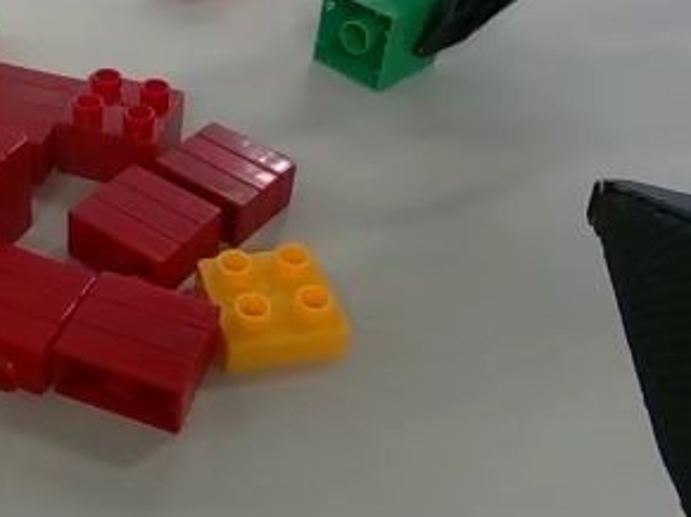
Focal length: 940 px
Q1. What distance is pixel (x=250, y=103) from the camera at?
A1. around 30 centimeters

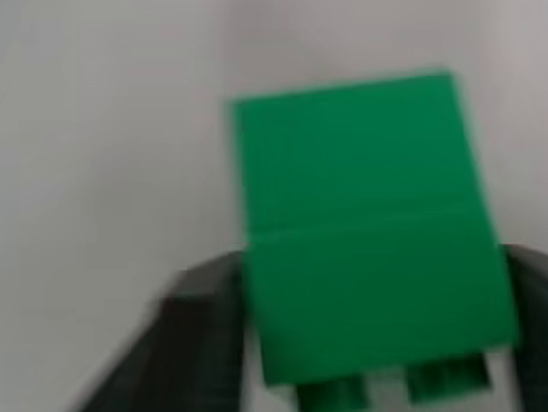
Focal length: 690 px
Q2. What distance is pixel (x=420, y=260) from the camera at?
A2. around 8 centimeters

